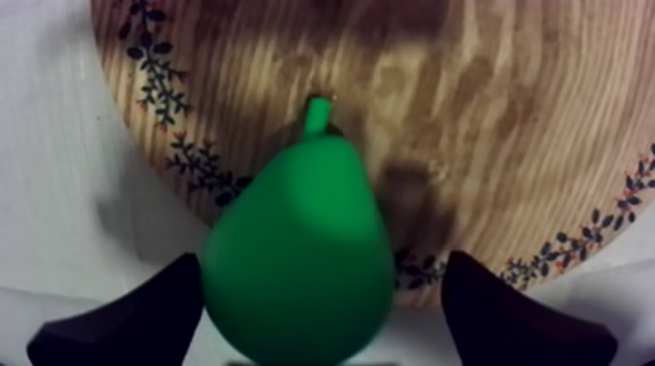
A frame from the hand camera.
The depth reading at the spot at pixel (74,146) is 14.5 cm.
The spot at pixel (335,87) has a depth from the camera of 14.1 cm.
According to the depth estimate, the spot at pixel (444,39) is 13.6 cm from the camera.
